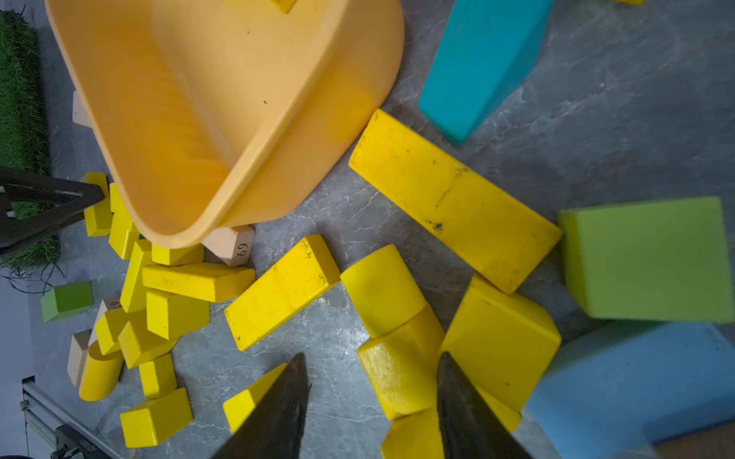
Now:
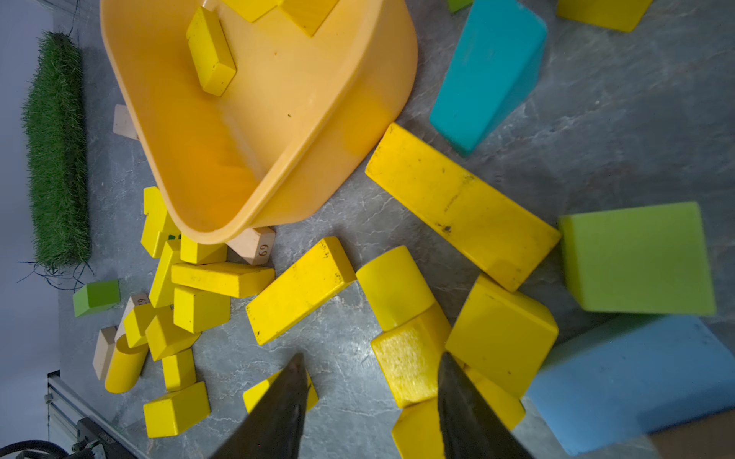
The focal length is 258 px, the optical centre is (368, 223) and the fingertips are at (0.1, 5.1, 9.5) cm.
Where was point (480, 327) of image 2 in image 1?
[476, 334]
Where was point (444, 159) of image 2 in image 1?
[435, 149]
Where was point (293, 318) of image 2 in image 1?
[276, 322]
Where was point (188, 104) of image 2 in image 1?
[150, 90]
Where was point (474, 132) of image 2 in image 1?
[468, 119]
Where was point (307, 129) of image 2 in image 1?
[276, 117]
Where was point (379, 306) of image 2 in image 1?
[366, 310]
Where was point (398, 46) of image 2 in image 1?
[381, 20]
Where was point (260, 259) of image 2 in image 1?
[239, 259]
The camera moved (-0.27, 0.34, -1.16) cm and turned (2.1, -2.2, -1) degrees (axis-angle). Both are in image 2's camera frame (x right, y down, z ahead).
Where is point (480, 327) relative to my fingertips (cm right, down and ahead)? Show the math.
Same point in image 1: (476, 334)
Lens distortion: small
Without the rotation = (476, 334) rotated by (-2.1, 2.2, 1) degrees = (488, 349)
Parallax in y = 349 - 327 = 22 px
Pixels from centre = 349 - 223 = 126 px
Depth = (focal length * move down - pixels from centre * move ahead) / parallax = (258 * 0.34 - 126 * (-1.16)) / 22 = (87.72 - (-146.16)) / 22 = 233.88 / 22 = 10.6 cm
Right of the camera: about 4.6 cm
Down from the camera: about 4.0 cm
From the fingertips = (right, down, depth) - fingertips = (4.6, 4.0, 10.6) - (0.1, 5.1, 9.5) = (4.5, -1.1, 1.1) cm
Between the fingers? maybe
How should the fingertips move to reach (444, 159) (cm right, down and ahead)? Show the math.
Same point in image 1: (435, 149)
Lens distortion: small
Without the rotation = (435, 149) rotated by (-2.1, 2.2, 1) degrees = (446, 160)
Parallax in x = 446 - 444 = 2 px, too small to triangulate
Depth by eye: about 12.1 cm
Right of the camera: about 3.5 cm
Down from the camera: about -2.8 cm
From the fingertips = (right, down, depth) - fingertips = (3.5, -2.8, 12.1) - (0.1, 5.1, 9.5) = (3.4, -7.9, 2.6) cm
Between the fingers? no
